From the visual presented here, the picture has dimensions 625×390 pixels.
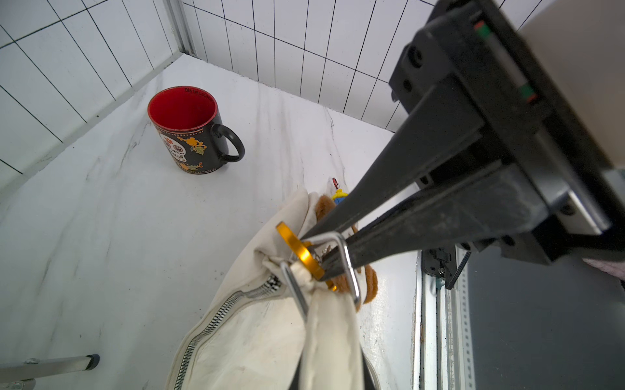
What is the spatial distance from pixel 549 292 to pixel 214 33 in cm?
98.4

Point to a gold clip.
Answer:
(298,249)

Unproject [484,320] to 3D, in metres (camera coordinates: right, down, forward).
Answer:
(0.298, 0.217, 0.408)

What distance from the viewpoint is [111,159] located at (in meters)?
0.403

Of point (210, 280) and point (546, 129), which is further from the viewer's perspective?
point (210, 280)

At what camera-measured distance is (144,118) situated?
46.1cm

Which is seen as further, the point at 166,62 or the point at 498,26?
the point at 166,62

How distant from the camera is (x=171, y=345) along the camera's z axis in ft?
0.979

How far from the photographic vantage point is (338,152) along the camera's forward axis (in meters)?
0.528

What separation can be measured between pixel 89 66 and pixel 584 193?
684 millimetres

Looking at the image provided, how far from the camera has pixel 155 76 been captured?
20.76 inches

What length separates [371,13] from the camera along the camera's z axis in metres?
0.464

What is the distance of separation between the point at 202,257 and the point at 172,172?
17.4 centimetres

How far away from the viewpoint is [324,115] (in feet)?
1.904

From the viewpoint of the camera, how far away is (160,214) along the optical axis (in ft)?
1.231

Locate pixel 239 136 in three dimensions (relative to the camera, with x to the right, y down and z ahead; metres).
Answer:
(-0.187, -0.124, 0.490)

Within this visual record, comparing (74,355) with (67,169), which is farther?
(67,169)

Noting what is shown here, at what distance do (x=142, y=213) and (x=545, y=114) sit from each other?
0.484 metres
